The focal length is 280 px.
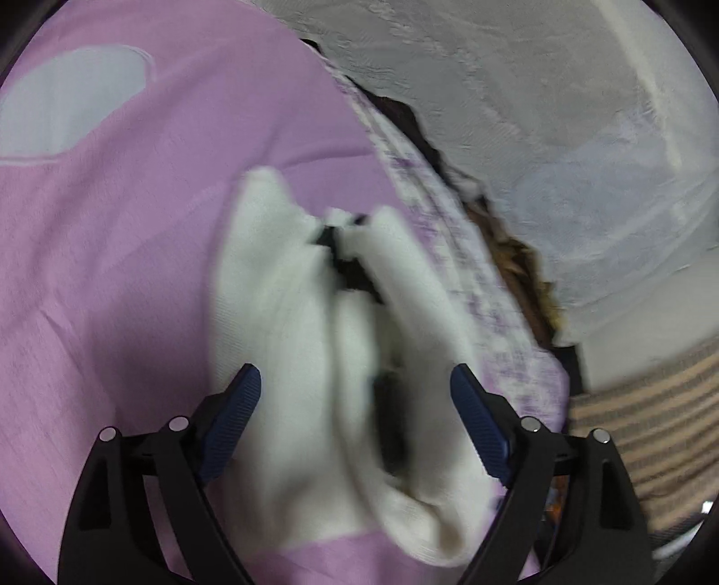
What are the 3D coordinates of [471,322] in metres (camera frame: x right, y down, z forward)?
(0.171, 0.039, 0.383)

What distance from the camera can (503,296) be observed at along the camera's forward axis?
477 mm

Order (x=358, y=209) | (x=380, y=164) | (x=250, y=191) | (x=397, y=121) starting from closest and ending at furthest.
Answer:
(x=250, y=191) < (x=358, y=209) < (x=380, y=164) < (x=397, y=121)

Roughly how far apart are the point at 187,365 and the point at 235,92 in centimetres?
21.7

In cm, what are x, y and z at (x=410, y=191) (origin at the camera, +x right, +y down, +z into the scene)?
(8.0, -15.2, 37.6)

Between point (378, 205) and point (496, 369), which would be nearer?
point (378, 205)

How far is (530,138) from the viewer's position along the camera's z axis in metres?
0.415

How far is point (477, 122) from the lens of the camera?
43.3cm

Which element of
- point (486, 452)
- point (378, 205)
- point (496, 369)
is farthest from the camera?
point (496, 369)

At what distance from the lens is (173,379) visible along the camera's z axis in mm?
92

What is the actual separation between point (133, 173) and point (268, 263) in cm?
9.6

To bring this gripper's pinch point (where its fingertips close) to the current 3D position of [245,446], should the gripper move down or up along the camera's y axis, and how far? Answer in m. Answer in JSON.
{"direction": "down", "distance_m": 0.030}

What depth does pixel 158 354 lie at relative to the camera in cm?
9.1

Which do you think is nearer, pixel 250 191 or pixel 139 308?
pixel 139 308

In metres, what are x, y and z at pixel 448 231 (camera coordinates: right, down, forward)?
(0.144, -0.100, 0.407)

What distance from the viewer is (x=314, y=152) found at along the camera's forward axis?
234mm

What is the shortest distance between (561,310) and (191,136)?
3.199 ft

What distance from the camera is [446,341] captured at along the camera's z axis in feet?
0.405

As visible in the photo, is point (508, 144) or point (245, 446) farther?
point (508, 144)

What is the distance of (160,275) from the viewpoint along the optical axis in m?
0.102

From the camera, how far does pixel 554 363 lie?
0.722 m

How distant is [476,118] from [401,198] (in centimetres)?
29.5

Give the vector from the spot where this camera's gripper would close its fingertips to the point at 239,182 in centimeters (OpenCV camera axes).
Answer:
(-7.1, -10.4, 1.7)

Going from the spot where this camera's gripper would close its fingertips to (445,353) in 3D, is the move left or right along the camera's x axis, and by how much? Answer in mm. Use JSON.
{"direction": "right", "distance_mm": 42}

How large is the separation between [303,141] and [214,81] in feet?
0.345

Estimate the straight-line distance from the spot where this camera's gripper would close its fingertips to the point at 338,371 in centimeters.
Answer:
1.0

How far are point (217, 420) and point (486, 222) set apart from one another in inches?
26.06
